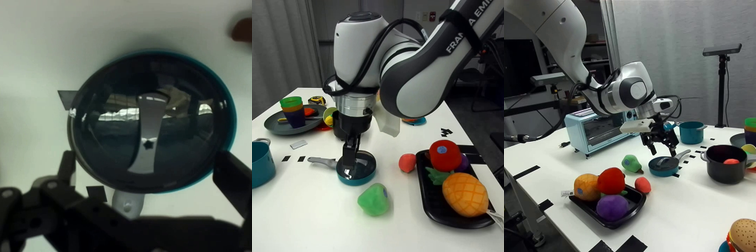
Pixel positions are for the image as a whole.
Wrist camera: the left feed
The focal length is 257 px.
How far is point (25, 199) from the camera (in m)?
0.11
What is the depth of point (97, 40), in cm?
18.6
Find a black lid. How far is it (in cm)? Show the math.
Position in the image: (129, 130)
Edge pixels: (67, 122), (235, 122)
Span in pixels = 235 − 67 = 168 px
True span ≈ 11.3 cm
Distance = focal length × true span / span in pixels = 257 × 11.3 / 168 = 17.3 cm
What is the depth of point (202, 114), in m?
0.17
